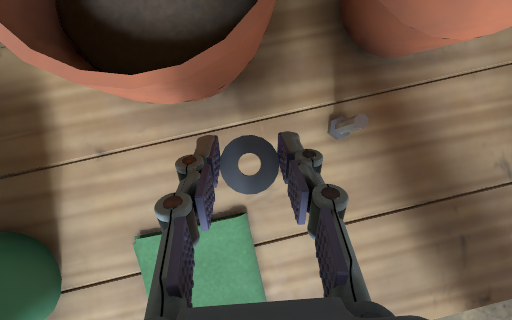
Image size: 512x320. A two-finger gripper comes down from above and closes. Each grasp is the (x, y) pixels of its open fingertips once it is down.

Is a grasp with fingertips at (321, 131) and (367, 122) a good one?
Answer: Yes

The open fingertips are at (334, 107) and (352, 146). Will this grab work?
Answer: Yes

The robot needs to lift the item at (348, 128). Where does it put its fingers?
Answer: [[337, 109], [347, 145]]

